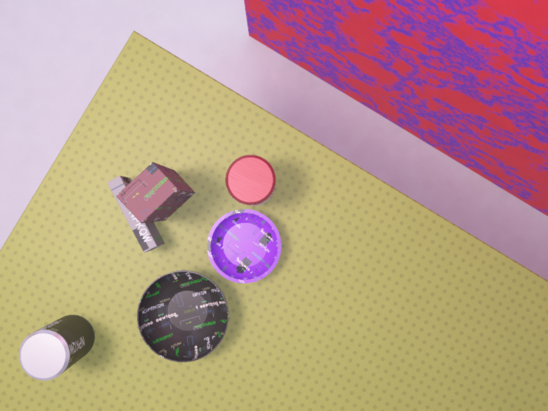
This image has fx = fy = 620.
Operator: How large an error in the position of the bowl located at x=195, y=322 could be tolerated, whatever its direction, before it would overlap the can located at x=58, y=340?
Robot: Around 7.7 centimeters
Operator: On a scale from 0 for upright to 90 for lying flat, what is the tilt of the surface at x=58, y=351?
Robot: Around 90°
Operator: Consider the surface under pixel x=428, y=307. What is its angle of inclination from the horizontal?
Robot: Around 0°
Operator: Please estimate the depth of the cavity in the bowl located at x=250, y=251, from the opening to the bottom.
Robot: Around 2.9 centimeters
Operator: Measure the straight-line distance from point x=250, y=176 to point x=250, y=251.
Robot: Around 15.7 centimeters
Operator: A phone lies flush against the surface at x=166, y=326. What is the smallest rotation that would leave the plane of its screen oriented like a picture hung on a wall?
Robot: Around 55°
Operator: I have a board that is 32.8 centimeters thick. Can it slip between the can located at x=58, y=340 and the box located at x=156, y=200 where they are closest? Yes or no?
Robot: No
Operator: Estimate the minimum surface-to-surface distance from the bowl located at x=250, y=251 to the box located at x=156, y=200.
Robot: Around 5.4 centimeters
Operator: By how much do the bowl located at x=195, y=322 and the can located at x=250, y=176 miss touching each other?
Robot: Around 11.5 centimeters
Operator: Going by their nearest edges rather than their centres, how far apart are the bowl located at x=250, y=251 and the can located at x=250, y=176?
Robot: Around 0.6 centimeters
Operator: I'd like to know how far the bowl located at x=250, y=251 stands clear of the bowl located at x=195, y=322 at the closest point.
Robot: Around 1.4 centimeters
